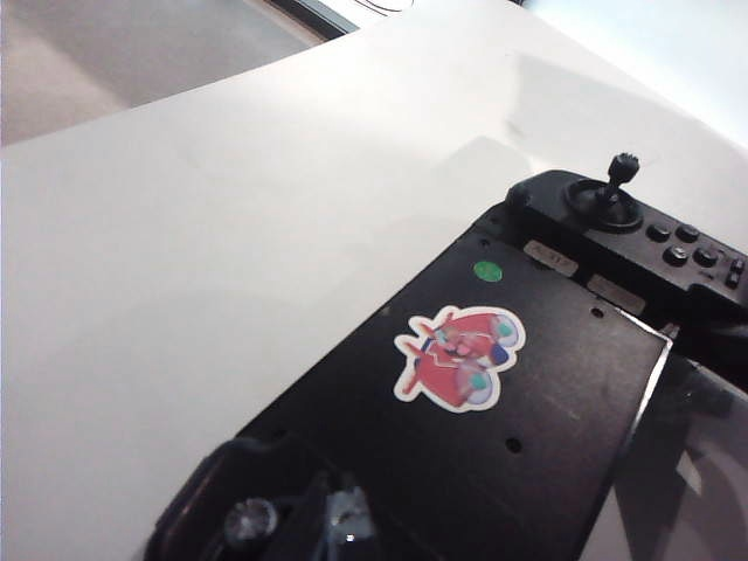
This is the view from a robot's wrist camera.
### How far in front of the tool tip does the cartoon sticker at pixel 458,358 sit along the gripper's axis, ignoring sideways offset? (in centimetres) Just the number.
6.2

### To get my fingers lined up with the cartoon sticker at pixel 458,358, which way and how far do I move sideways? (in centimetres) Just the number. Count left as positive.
-3.1

